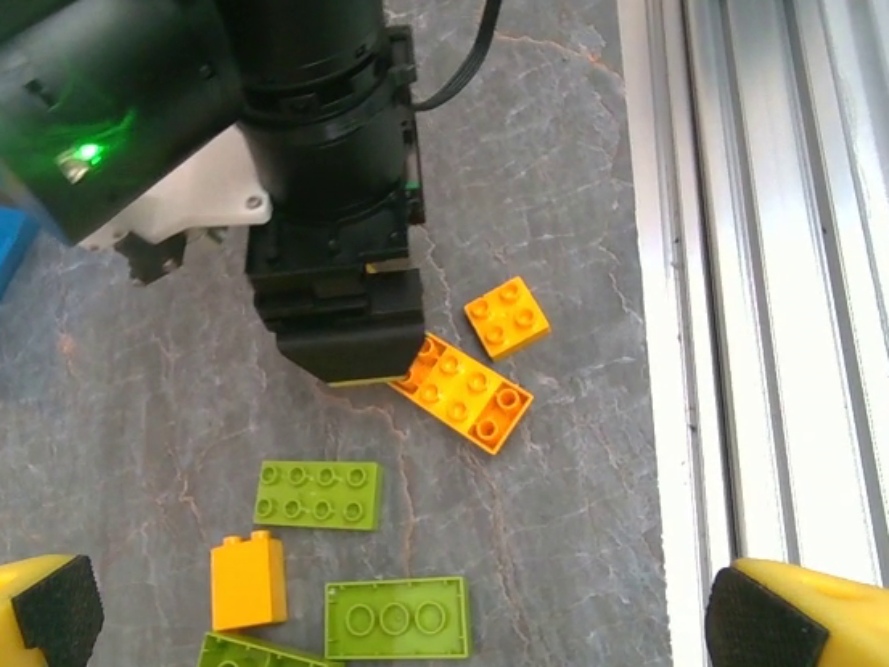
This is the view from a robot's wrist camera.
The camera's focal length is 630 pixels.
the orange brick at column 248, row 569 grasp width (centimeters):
3
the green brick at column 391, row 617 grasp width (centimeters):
3
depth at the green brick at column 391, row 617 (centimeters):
28
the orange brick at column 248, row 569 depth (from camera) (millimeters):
299
